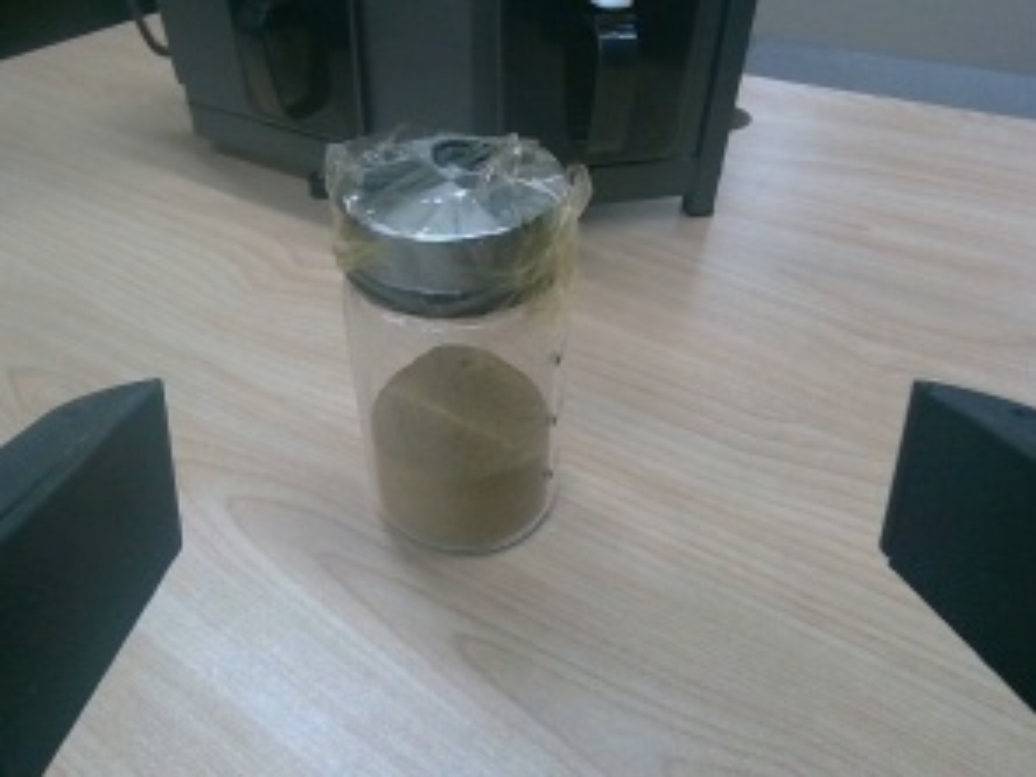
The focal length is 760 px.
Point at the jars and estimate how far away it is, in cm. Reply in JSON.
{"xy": [463, 428], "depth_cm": 21.1}
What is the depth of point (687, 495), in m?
0.258
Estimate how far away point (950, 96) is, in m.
1.329
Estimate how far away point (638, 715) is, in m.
0.199
